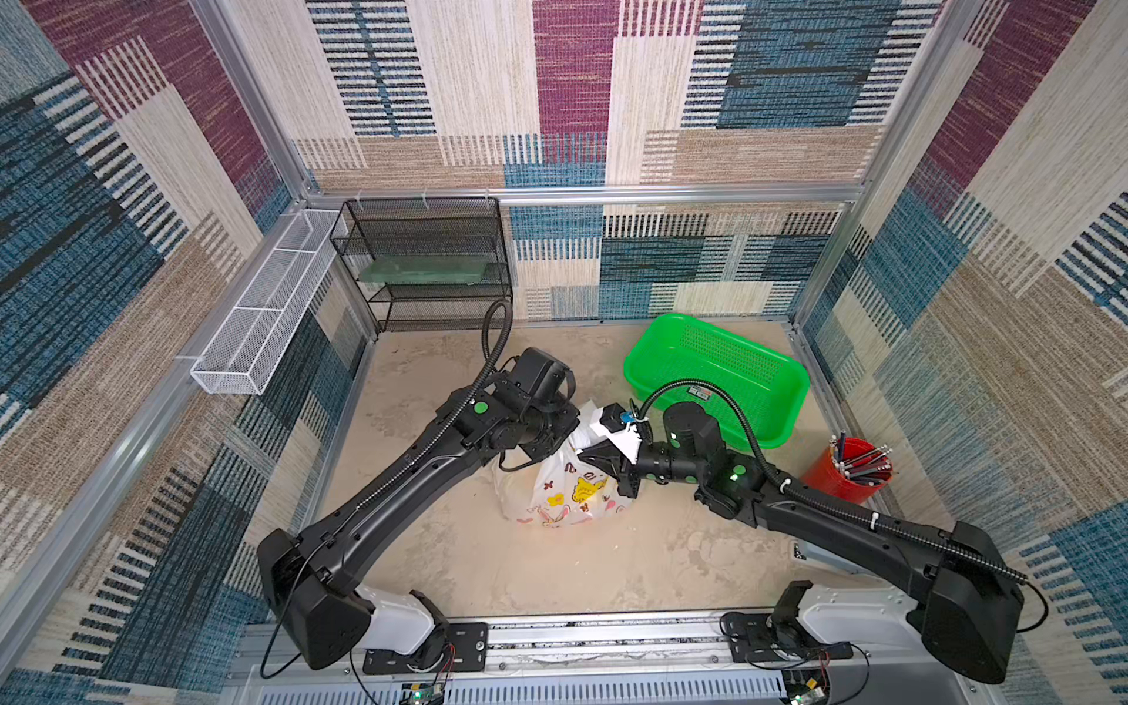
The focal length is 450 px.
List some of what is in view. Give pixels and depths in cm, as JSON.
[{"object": "green board on shelf", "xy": [404, 269], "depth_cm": 100.1}, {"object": "white wire mesh tray", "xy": [243, 358], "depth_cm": 71.4}, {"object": "black wire mesh shelf", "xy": [425, 262], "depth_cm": 109.1}, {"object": "red pen cup", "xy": [855, 468], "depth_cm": 83.8}]
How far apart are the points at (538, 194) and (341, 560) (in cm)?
81.1
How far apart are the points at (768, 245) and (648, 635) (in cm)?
90.2
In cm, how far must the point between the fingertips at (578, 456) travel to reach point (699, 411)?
22.3
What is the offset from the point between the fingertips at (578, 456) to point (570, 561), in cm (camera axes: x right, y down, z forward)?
-1.3, 22.2, 11.4
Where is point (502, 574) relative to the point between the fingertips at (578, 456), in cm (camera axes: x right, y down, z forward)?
-14.0, 24.0, 10.1
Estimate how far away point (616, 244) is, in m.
1.092
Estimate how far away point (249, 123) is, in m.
0.810
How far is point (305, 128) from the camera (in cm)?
85.3
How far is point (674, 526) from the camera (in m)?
0.877
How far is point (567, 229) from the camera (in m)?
1.053
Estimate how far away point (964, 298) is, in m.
0.747
